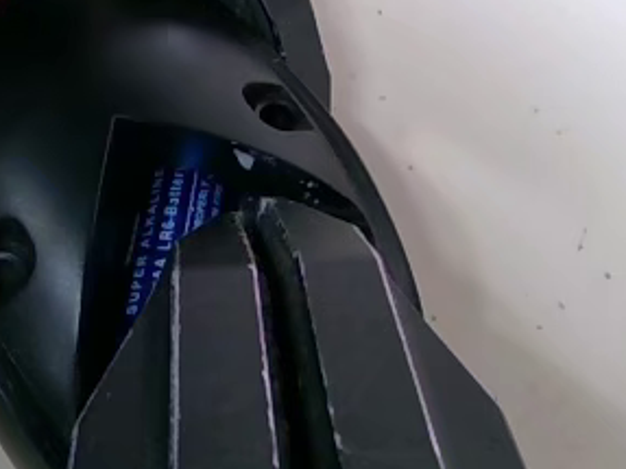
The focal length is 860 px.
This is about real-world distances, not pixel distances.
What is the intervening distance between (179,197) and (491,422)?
52 mm

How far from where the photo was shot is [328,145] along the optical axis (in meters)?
0.117

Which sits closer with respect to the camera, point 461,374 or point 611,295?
point 461,374

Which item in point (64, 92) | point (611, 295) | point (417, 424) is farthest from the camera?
point (611, 295)

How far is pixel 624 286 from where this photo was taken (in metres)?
0.137

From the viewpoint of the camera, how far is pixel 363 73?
154 millimetres

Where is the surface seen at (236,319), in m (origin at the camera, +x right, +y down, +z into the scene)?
(-0.006, 0.007, 0.071)

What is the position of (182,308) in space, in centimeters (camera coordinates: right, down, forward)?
(-1.1, 0.6, 7.3)

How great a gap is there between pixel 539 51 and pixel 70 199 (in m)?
0.096

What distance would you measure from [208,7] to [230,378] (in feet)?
0.256

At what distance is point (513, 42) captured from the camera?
161mm

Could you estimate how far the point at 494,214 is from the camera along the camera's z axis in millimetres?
141

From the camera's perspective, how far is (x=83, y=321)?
96 mm

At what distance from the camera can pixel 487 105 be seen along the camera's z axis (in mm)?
153

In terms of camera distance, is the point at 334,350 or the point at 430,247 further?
the point at 430,247

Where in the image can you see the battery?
(162, 238)

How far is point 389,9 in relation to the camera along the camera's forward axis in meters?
0.163
